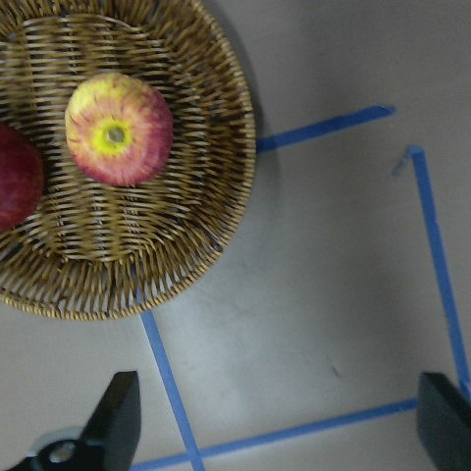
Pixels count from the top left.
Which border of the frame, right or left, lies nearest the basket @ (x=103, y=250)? left
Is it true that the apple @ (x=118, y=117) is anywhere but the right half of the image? yes
